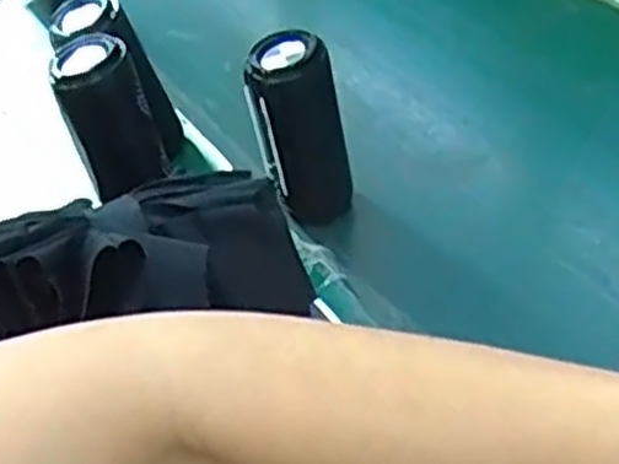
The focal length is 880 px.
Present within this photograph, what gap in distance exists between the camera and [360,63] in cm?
85.6

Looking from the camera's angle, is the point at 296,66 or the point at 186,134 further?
the point at 186,134

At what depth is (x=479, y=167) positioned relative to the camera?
0.719 m

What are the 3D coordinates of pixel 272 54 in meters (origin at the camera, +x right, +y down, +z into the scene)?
(-0.026, -0.124, 0.612)

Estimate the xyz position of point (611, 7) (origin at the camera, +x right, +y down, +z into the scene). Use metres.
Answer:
(0.302, -0.224, 0.873)

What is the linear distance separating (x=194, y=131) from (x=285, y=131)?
156 millimetres

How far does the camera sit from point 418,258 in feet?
2.261

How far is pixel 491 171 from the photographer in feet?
2.344

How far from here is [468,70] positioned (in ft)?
2.810

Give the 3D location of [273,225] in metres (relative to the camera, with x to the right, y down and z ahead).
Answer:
(-0.019, -0.004, 0.466)

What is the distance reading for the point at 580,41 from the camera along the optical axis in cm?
84.4

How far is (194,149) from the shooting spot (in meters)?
0.770

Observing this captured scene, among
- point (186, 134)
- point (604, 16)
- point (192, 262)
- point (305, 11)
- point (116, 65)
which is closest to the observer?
point (192, 262)

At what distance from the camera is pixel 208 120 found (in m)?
0.818

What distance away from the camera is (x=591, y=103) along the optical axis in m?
0.777

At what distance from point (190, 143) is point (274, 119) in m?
0.157

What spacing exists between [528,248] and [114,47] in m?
0.339

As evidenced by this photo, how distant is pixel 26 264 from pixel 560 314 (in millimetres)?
390

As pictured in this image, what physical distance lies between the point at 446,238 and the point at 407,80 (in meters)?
0.212

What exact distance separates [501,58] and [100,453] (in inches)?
27.50

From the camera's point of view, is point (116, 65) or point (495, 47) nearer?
point (116, 65)

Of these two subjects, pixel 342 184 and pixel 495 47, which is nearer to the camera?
pixel 342 184

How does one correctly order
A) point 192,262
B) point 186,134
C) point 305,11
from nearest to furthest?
point 192,262 → point 186,134 → point 305,11
